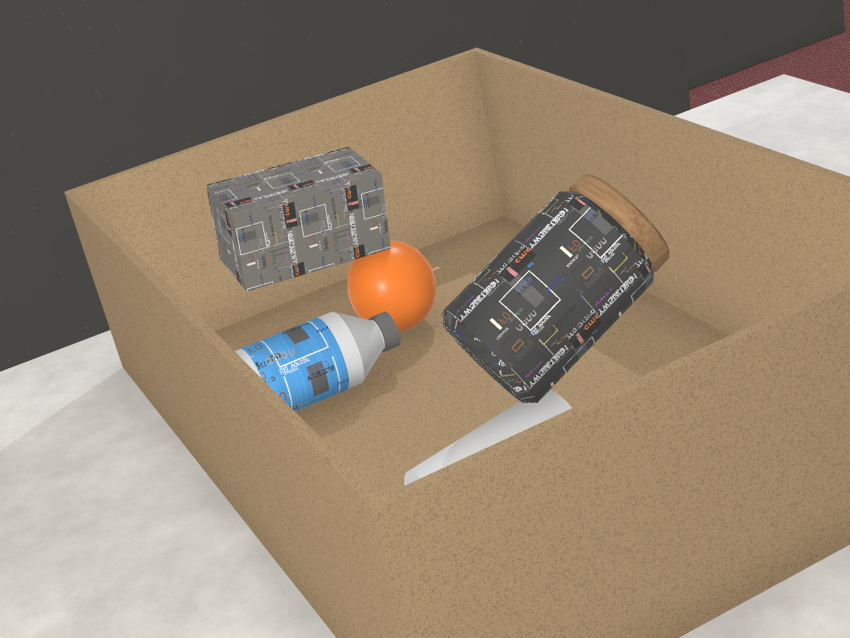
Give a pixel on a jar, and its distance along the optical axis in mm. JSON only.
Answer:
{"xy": [556, 287], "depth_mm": 850}

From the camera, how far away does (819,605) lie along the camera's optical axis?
2.649ft

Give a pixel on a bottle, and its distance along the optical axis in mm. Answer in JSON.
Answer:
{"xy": [320, 355], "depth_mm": 1086}

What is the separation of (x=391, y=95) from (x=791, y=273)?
44.0cm

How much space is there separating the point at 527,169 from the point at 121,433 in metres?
0.435

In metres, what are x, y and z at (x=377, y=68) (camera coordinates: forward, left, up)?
(1.583, 0.053, 0.280)

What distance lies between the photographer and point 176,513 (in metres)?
1.022

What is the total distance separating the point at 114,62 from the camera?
1.449m

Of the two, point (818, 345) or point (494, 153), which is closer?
point (818, 345)

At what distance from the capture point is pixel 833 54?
12.807 ft

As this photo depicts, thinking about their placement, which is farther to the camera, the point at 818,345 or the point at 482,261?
the point at 482,261

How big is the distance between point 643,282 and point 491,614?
9.66 inches

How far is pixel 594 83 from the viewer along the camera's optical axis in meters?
1.718

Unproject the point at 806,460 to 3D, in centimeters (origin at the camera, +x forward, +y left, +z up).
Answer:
(80.6, -21.8, -8.1)

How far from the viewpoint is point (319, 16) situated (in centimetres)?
153.2

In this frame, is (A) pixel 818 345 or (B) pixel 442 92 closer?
(A) pixel 818 345

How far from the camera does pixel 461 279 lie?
1.266 meters

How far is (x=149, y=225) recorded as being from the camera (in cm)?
120.9

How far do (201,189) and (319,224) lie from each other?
0.148 meters
